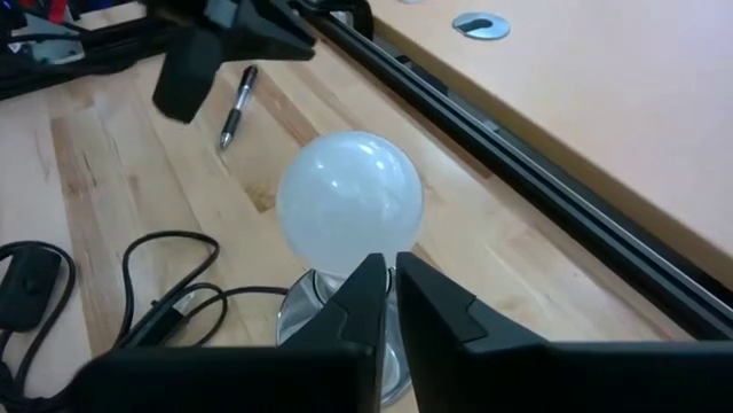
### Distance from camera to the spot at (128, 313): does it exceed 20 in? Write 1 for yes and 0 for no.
0

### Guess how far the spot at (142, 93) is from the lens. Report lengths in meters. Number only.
0.42

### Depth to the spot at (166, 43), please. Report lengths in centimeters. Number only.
48

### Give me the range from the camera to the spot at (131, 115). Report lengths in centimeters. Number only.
40

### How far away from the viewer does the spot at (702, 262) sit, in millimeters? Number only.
284

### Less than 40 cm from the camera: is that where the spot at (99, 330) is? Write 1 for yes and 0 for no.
1

